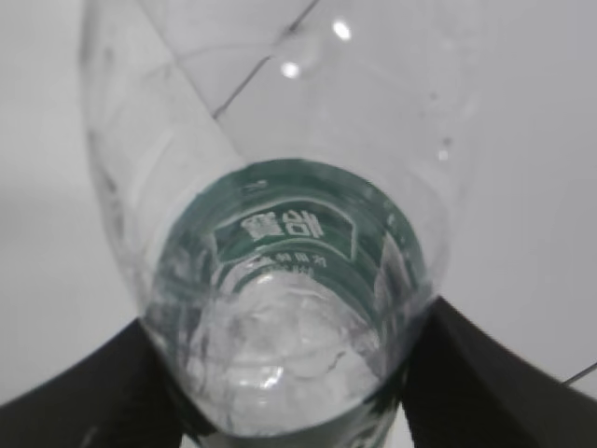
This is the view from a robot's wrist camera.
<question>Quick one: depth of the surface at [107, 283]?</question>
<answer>262 millimetres</answer>
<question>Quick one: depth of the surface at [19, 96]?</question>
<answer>330 millimetres</answer>
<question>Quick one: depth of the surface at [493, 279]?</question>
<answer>362 millimetres</answer>
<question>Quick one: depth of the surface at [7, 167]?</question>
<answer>275 millimetres</answer>
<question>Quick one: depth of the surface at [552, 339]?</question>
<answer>342 millimetres</answer>
